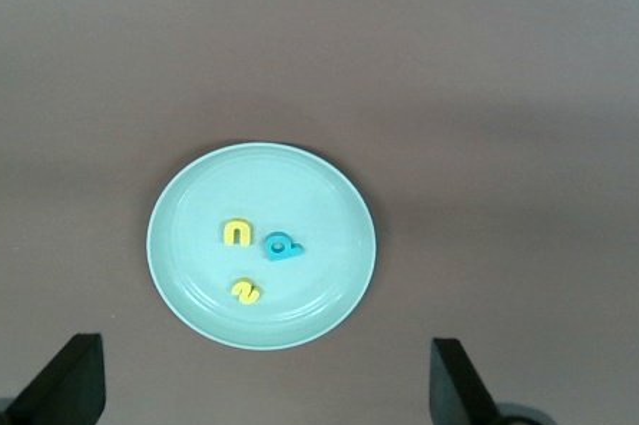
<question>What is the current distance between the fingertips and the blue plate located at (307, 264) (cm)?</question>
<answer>34.5 centimeters.</answer>
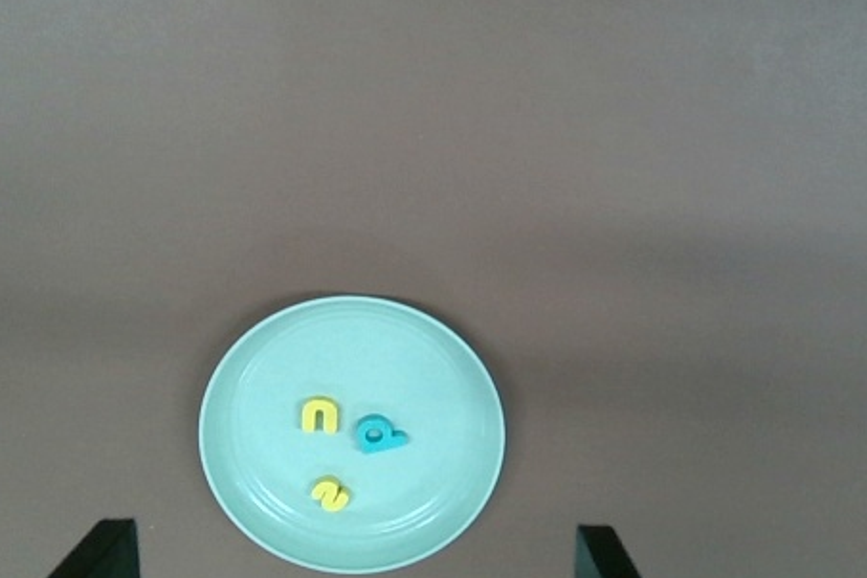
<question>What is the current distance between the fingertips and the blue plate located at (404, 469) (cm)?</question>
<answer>35.2 centimeters.</answer>
